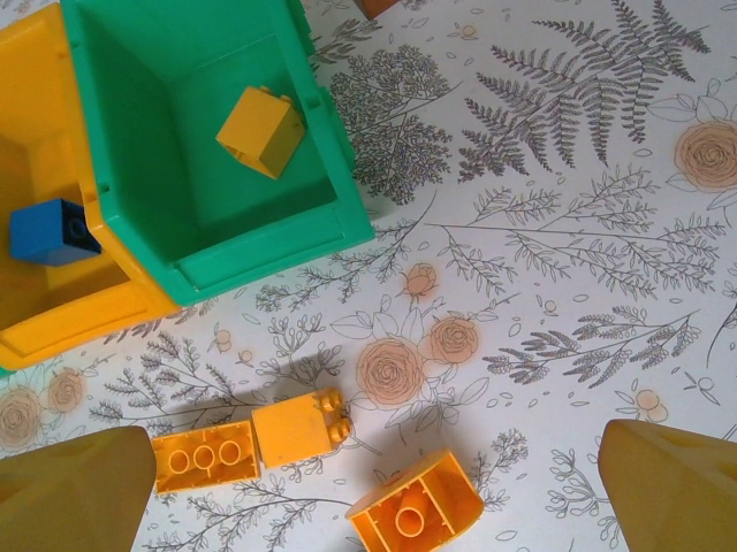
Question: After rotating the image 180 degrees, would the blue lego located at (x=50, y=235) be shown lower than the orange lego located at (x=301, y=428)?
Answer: yes

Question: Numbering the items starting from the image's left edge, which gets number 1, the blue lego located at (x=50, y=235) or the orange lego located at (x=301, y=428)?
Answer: the blue lego

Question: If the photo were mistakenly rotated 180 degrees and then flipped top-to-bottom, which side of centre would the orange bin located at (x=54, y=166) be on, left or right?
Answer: right

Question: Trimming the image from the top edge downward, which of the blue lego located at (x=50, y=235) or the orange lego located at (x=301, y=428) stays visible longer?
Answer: the orange lego

